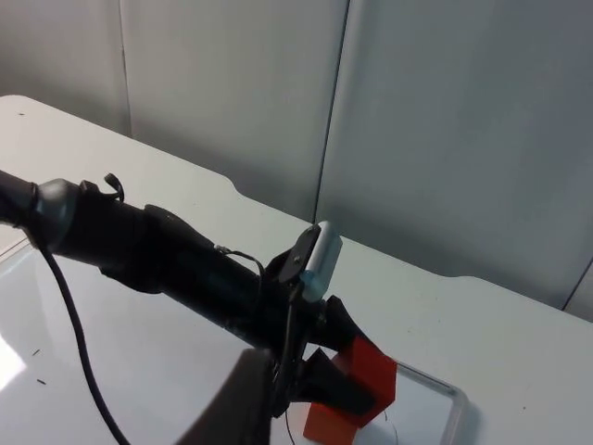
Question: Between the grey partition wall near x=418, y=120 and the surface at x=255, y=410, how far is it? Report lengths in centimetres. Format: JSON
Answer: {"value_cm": 71.9}

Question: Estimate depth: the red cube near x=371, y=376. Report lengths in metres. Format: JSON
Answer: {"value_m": 0.486}

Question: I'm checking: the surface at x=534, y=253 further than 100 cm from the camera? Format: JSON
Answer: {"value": false}

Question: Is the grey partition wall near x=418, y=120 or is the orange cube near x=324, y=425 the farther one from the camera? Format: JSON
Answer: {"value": "grey partition wall"}

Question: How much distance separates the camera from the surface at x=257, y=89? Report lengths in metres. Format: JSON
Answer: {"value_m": 0.869}

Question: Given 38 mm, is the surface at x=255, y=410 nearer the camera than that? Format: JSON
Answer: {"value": false}

